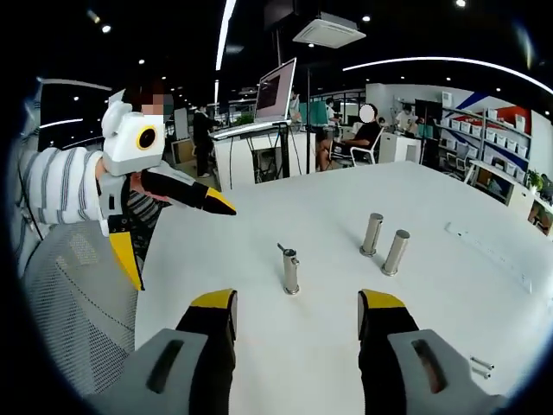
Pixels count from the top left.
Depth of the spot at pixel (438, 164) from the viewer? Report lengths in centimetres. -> 307.9 cm
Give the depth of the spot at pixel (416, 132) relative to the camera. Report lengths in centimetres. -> 288.8 cm
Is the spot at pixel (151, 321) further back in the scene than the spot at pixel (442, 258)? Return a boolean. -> false
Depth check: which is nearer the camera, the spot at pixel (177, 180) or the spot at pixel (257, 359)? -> the spot at pixel (257, 359)
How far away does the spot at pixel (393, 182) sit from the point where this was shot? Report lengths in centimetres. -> 53.7 cm
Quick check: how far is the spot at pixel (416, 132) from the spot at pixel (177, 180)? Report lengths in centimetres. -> 420.7 cm
